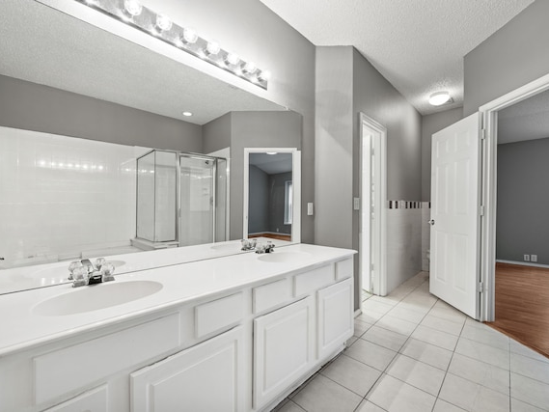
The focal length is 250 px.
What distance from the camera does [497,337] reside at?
2.19 meters

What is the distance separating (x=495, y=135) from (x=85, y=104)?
10.6 feet

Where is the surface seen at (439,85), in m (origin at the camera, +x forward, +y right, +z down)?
(3.39, 2.16, -1.58)

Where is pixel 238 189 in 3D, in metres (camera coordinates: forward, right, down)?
(1.75, -0.25, -0.11)

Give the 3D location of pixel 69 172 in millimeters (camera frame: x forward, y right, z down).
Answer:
(1059, -879, -145)

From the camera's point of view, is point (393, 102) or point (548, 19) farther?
point (393, 102)

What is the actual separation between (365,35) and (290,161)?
1388 millimetres

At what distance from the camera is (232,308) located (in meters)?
1.08

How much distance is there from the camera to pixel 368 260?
129 inches

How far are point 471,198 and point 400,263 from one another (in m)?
1.36

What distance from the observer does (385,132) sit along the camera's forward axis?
3051 mm

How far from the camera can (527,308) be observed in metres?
2.79

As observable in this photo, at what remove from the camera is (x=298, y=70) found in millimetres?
2326

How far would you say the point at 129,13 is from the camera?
4.09 feet

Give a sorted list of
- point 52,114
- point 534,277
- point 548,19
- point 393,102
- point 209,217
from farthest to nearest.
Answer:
point 534,277
point 393,102
point 548,19
point 209,217
point 52,114

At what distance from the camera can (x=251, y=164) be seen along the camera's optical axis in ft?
5.94

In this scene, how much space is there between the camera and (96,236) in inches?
45.9

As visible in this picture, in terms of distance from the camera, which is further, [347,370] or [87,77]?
[347,370]

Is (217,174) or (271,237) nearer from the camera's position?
(217,174)

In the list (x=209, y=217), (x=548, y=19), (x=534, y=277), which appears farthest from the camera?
(x=534, y=277)

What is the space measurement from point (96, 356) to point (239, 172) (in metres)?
1.26

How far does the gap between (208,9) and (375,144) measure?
2280 mm

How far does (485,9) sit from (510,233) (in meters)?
4.44
